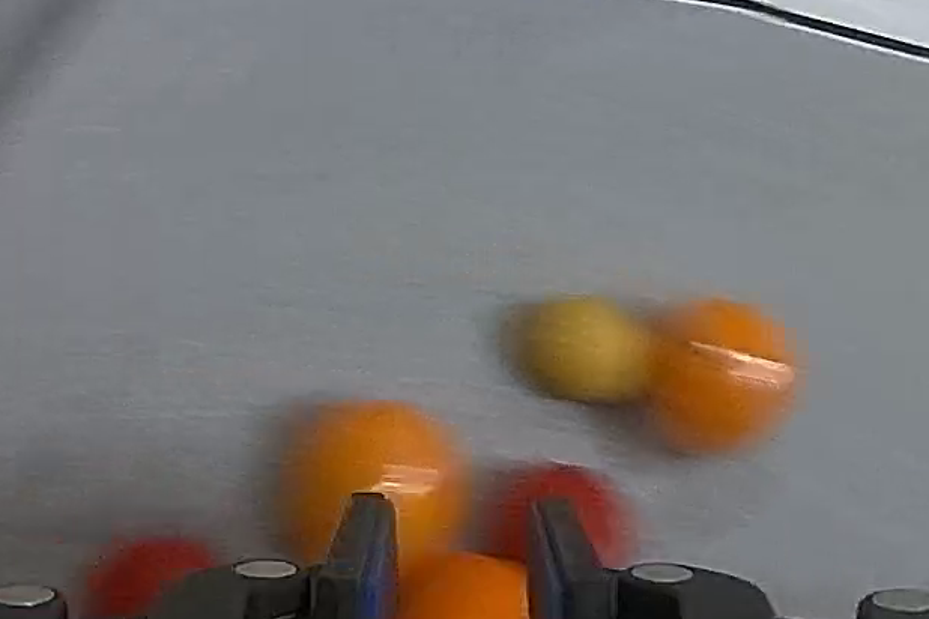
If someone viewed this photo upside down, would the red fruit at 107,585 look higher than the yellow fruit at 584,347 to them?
yes
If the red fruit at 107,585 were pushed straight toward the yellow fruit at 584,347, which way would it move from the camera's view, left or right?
right
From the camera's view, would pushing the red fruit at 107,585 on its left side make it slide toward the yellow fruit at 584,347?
yes
